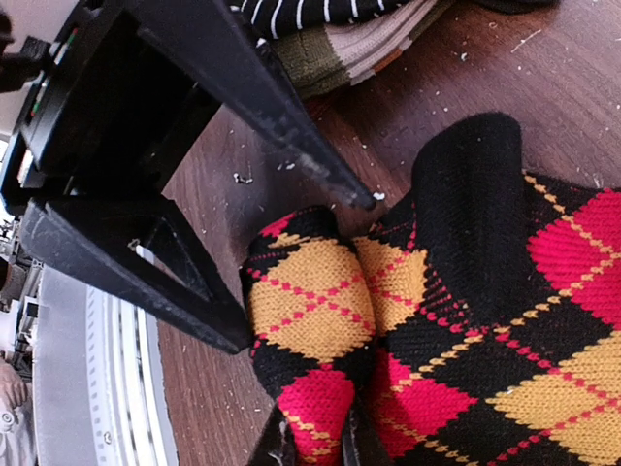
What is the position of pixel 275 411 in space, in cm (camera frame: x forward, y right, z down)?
(7.8, -1.1, 4.8)

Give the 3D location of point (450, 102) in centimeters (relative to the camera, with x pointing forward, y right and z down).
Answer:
(11.0, 5.1, -4.8)

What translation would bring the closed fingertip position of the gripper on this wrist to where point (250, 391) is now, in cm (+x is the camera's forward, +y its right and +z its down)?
(3.3, -2.8, 1.3)

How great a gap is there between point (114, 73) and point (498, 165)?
0.335ft

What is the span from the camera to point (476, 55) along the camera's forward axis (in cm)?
10.8

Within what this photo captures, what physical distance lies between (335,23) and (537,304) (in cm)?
12.8

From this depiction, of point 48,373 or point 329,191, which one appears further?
point 48,373

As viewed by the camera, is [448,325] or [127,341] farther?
[127,341]

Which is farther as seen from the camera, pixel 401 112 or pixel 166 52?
pixel 401 112

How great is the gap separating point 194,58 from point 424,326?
8.6 centimetres

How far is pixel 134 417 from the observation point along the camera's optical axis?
17.3cm

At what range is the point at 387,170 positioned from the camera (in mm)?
118

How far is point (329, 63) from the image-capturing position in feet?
0.389

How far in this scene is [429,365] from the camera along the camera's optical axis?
0.249ft

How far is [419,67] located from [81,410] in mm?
381

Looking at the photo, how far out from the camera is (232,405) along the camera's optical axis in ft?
0.422

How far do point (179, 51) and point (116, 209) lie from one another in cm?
5.9

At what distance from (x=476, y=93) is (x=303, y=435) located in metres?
0.122

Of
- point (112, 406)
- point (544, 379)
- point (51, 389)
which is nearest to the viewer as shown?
point (544, 379)

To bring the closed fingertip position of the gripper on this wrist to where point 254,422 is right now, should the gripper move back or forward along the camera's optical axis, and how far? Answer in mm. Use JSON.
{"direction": "forward", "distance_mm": 27}

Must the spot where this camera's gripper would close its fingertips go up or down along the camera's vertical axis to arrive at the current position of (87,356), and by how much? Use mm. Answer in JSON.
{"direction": "down", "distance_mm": 62}

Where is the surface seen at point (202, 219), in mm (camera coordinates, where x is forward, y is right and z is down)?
(182, -65, -6)

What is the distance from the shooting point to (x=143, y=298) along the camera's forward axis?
0.080m

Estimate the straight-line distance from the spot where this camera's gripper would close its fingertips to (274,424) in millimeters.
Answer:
24

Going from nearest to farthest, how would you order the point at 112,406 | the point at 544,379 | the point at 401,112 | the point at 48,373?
the point at 544,379
the point at 401,112
the point at 112,406
the point at 48,373

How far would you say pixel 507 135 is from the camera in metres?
0.070

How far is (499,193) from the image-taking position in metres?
0.070
